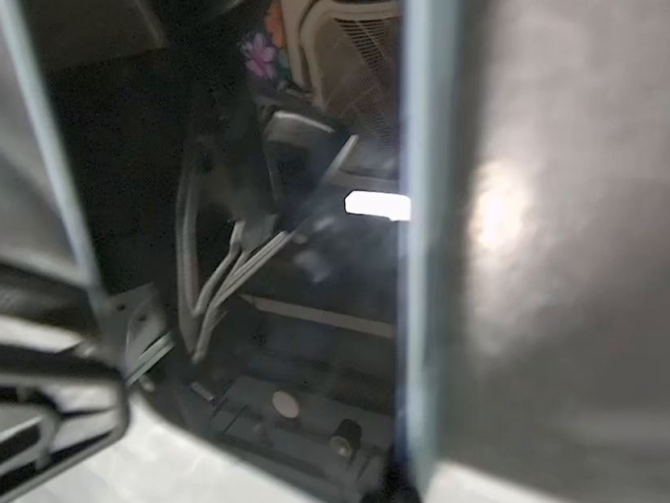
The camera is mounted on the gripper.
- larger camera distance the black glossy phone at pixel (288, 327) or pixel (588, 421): The black glossy phone at pixel (288, 327).
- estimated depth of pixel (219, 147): 95 millimeters.
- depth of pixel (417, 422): 100 millimeters.
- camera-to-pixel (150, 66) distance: 94 millimeters.
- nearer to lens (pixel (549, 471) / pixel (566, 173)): Pixel (566, 173).
